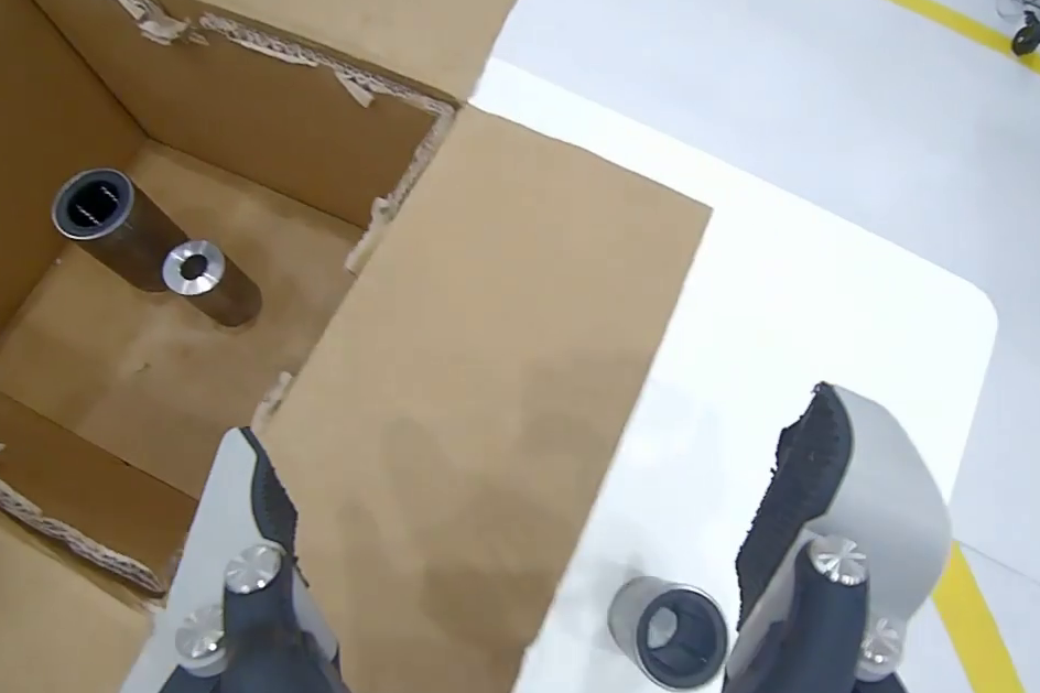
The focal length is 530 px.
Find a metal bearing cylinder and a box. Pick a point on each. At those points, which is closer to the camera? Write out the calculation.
Metal bearing cylinder: pixel (672, 629), depth ≈ 27.1 cm
Box: pixel (266, 31), depth ≈ 24.0 cm
Compare the depths: 24.0 < 27.1
Answer: box
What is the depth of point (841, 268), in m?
0.396
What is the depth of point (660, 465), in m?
0.353
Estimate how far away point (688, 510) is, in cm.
34.6
